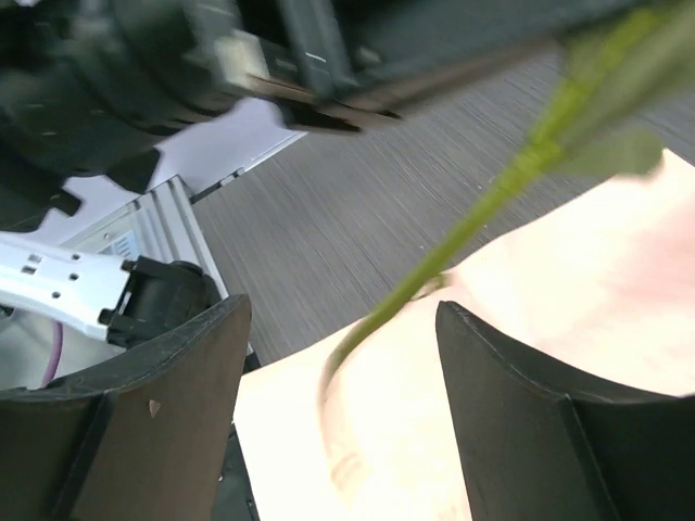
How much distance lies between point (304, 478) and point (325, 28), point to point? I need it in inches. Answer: around 14.7in
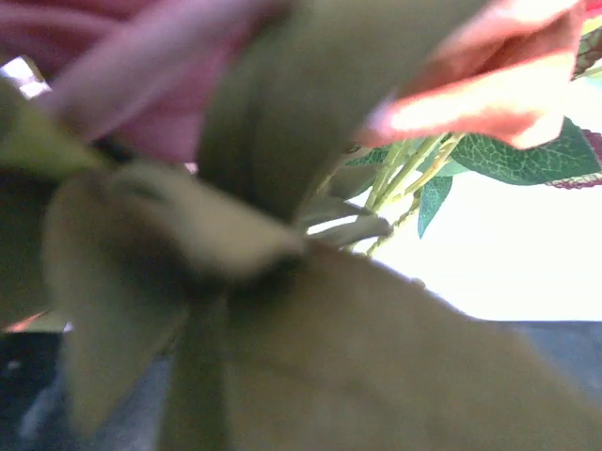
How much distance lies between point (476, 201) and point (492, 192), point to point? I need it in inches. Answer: around 0.7in
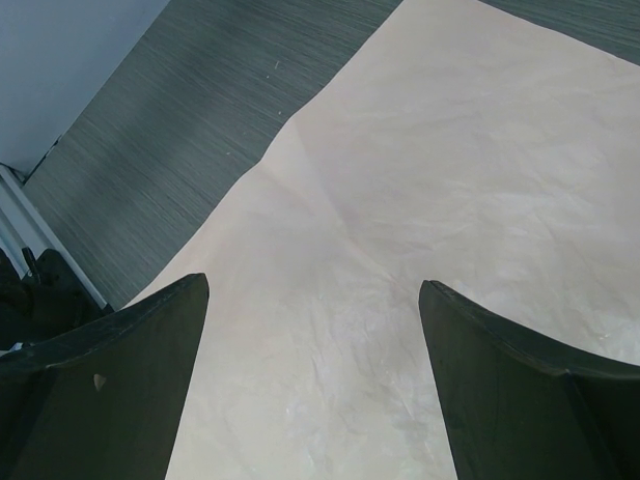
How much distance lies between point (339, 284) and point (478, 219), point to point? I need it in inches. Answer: around 5.1in
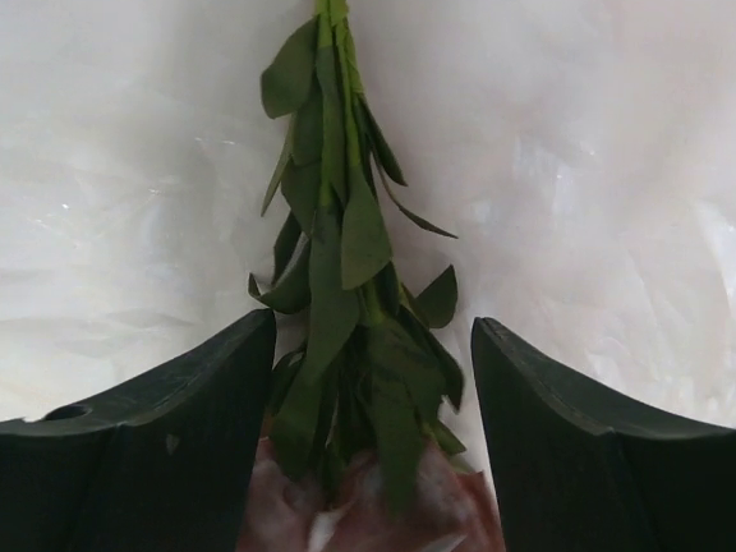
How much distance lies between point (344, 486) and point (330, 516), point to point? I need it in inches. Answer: around 0.3in
